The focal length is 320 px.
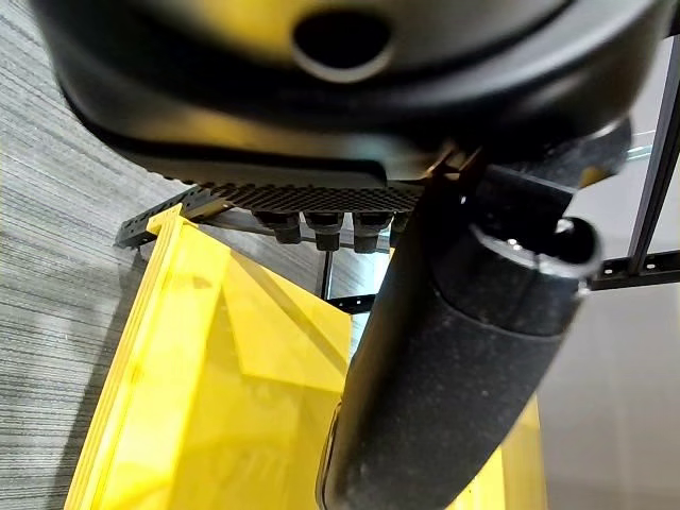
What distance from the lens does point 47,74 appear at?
1.663ft

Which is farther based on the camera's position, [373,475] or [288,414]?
[288,414]

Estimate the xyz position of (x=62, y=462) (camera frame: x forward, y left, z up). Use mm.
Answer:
(464, 434, -286)

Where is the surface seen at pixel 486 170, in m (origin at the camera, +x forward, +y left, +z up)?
(0.052, -0.021, 0.016)

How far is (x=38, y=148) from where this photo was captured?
48.8 cm

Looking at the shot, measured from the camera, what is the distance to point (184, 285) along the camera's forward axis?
436 millimetres

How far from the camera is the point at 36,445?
448mm

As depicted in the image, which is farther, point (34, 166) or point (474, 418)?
point (34, 166)

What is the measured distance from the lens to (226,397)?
451 mm

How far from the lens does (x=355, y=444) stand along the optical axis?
0.089 meters

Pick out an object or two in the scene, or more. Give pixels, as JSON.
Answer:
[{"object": "box", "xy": [234, 383]}]

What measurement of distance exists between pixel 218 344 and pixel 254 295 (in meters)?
0.090

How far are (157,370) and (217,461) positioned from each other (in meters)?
0.148

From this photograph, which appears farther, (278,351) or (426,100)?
(278,351)

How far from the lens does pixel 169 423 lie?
0.397 metres

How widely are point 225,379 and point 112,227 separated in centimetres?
34.6

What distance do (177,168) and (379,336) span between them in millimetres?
56

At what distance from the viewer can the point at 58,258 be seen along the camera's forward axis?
19.48 inches
